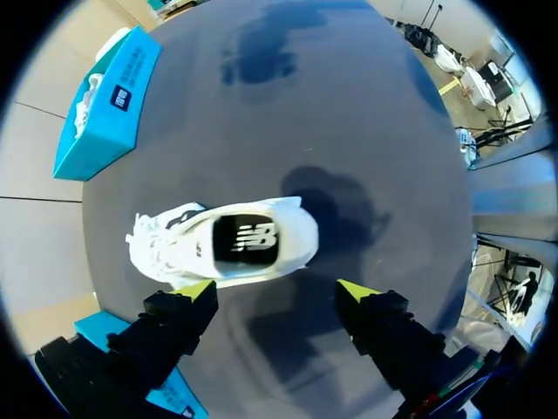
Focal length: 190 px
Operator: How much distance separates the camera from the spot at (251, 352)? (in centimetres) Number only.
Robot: 24.8
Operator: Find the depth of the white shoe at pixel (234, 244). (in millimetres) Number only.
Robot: 210
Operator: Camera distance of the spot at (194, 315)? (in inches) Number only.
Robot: 2.6
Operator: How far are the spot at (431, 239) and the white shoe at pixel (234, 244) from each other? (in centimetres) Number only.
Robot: 28.7
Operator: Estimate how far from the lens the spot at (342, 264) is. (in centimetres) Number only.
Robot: 23.1
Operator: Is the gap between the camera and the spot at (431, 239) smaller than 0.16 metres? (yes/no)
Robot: no
